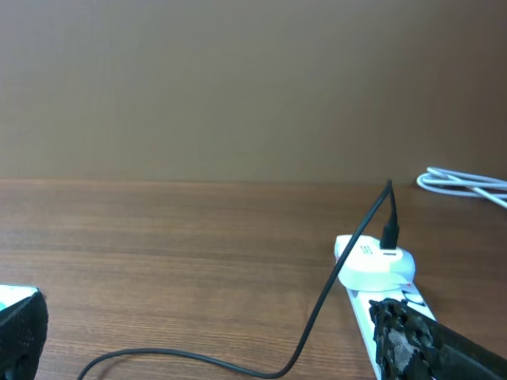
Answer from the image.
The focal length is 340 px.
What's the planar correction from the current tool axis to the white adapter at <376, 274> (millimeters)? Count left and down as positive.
[-156, 139]
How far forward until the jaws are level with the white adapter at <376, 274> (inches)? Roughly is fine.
8
